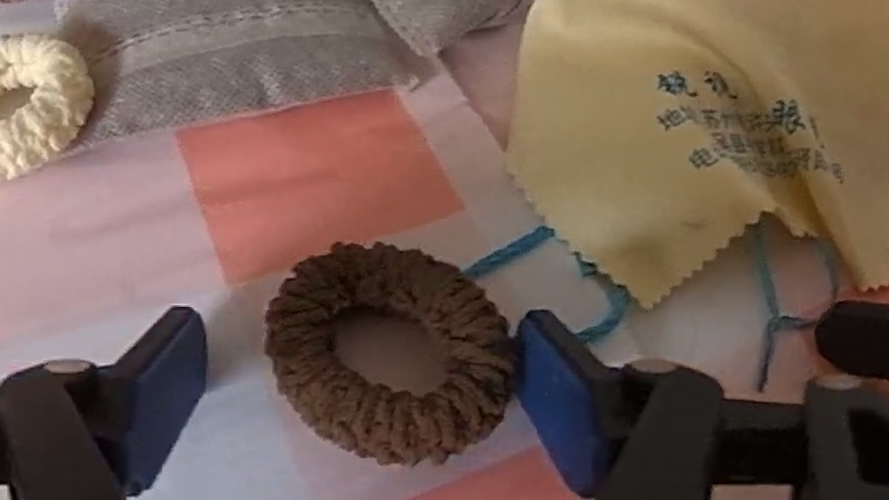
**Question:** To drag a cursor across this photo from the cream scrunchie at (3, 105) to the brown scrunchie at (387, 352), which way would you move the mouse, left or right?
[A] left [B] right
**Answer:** B

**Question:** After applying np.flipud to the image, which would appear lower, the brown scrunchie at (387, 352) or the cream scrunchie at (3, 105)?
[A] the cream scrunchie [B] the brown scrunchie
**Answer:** A

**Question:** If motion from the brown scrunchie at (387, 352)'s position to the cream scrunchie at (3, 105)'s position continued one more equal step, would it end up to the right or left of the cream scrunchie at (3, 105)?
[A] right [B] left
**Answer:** B

